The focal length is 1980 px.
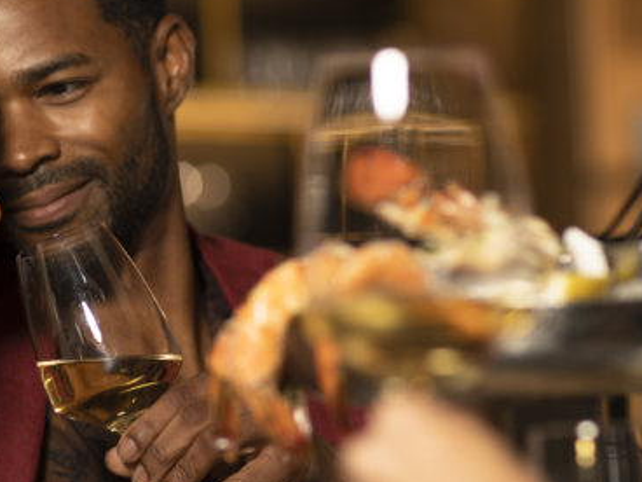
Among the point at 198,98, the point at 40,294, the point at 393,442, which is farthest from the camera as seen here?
the point at 198,98

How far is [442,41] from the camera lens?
6.70 meters

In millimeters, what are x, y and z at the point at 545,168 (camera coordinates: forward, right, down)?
(6865, 769, -250)

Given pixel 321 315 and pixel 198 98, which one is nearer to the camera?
pixel 321 315

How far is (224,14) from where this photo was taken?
20.4 feet

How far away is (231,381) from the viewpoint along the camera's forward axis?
1207mm

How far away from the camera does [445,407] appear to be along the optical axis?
3.23 ft

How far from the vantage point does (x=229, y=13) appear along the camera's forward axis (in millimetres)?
6214

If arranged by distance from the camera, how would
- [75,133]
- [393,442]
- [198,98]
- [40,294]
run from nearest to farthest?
[393,442] → [40,294] → [75,133] → [198,98]

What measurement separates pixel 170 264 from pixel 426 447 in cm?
140

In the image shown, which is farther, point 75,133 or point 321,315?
point 75,133

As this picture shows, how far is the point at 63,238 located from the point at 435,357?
711mm

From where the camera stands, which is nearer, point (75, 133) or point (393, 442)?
point (393, 442)

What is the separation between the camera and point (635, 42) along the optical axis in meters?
7.10

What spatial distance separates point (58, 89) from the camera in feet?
7.11

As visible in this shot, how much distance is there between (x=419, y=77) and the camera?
1006 mm

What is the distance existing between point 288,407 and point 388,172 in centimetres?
23

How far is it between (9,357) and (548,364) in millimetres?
1187

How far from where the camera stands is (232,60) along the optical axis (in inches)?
244

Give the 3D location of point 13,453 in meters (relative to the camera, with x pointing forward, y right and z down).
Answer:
(2.01, -0.31, 0.22)

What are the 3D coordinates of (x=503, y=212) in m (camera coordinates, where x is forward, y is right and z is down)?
(1.00, 0.09, -0.01)

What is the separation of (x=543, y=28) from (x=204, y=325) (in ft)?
15.5
